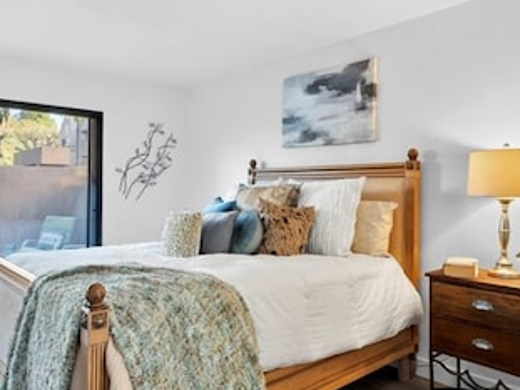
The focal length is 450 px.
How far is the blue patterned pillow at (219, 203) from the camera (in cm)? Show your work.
Edges: (203, 210), (238, 208)
Real span: about 23.6 cm
Span in the image = sqrt((238 - 203)^2 + (210 - 208)^2) = 35 px
Distance = focal length * real span / span in the image = 450 * 23.6 / 35 = 303.4 cm
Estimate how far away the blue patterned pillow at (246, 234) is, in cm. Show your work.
Edges: (252, 209), (244, 254)
Real span: about 27.7 cm
Span in the image = sqrt((252 - 244)^2 + (254 - 209)^2) = 46 px
Distance = focal length * real span / span in the image = 450 * 27.7 / 46 = 271.0 cm
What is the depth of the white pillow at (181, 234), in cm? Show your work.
Edges: (181, 211), (182, 257)
Real span: about 28.1 cm
Span in the image = sqrt((182 - 181)^2 + (257 - 211)^2) = 46 px
Distance = focal length * real span / span in the image = 450 * 28.1 / 46 = 274.9 cm
